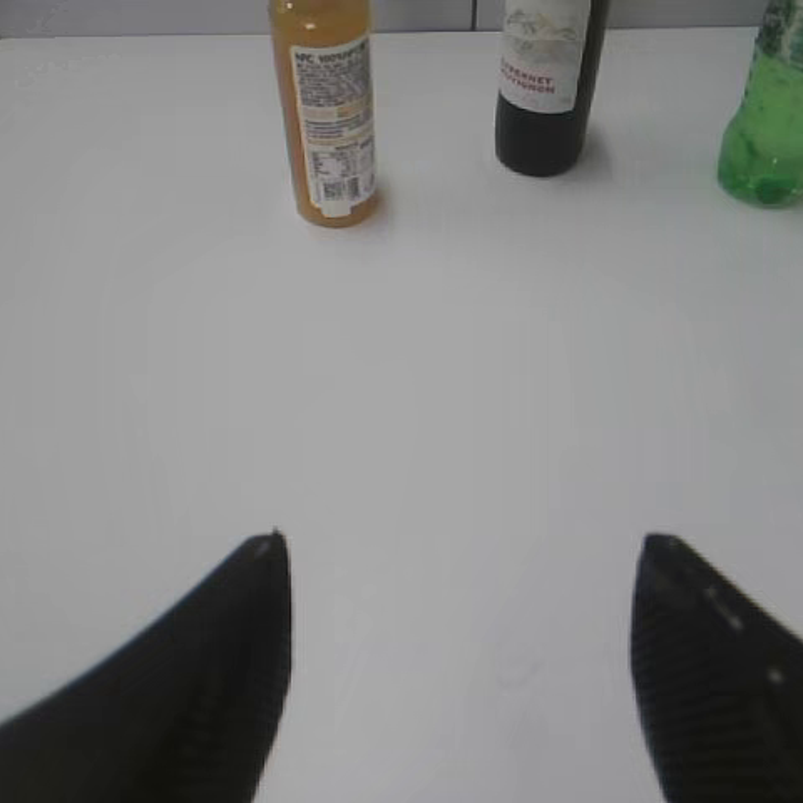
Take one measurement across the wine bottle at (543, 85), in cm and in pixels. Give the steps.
Real size ≈ 5.6 cm
Edge pixels: (500, 83), (592, 89)
Size in the image = √((592 - 500)² + (89 - 83)²) = 92 px
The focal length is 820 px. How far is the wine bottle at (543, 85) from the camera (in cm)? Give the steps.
Depth = focal length × real size / size in the image = 820 × 5.6 / 92 = 49.9 cm
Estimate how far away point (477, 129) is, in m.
0.58
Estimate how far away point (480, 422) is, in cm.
41.8
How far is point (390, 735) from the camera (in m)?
0.32
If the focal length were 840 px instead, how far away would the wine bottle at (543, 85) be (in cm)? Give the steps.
Depth = focal length × real size / size in the image = 840 × 5.6 / 92 = 51.1 cm
